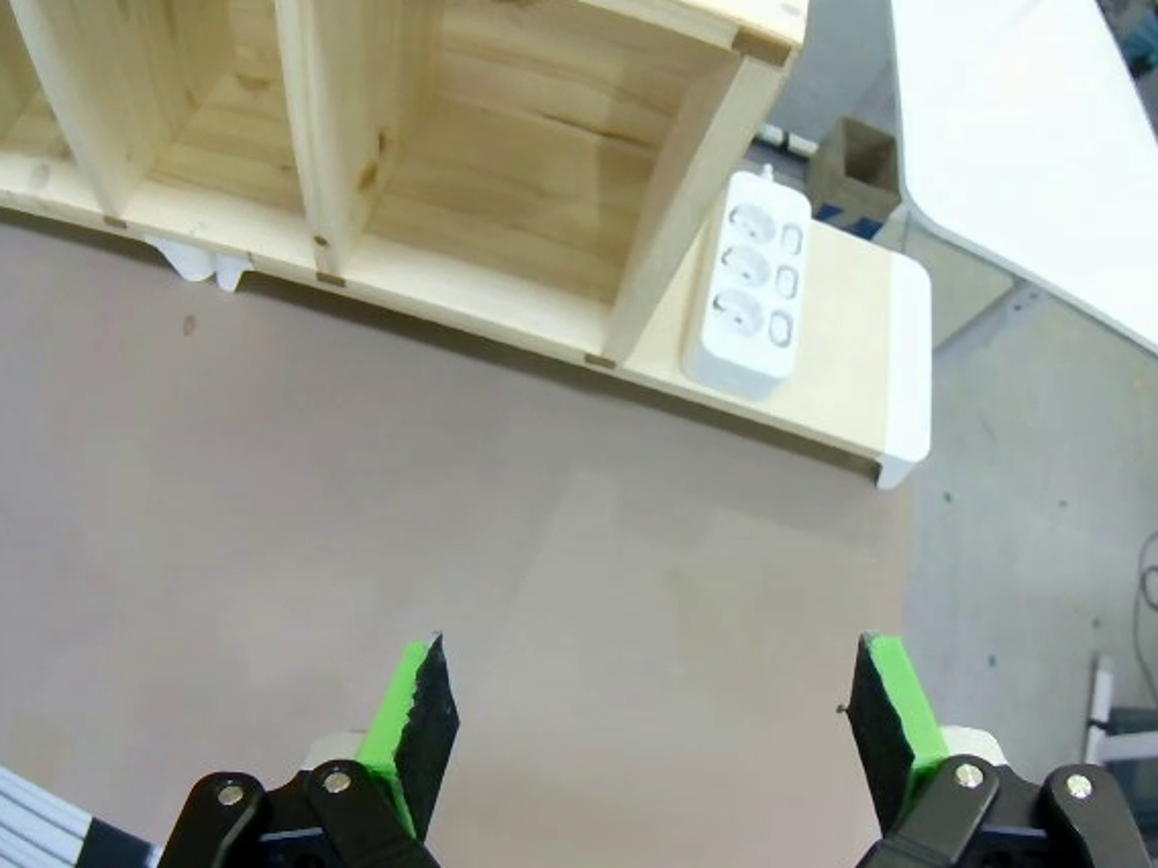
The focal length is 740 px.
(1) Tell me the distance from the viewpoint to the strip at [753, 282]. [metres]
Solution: 0.512 meters
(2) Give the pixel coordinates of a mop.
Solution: not visible
